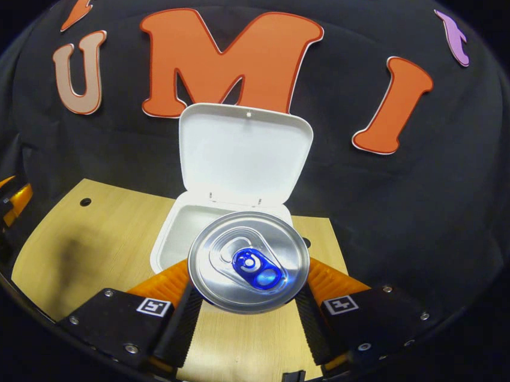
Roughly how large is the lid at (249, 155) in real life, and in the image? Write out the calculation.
Real span ≈ 19.0 cm
Opposite edges: (179, 148), (304, 162)
Apparent span = √((304 − 179)² + (162 − 148)²) = 126 px
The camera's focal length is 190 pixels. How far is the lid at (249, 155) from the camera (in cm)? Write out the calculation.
Distance = focal length × real span / apparent span = 190 × 19.0 / 126 = 28.7 cm
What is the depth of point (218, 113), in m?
0.237
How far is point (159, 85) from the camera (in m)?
0.336
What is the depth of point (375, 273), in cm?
56.2
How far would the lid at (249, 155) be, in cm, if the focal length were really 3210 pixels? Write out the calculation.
Distance = focal length × real span / apparent span = 3210 × 19.0 / 126 = 484.0 cm
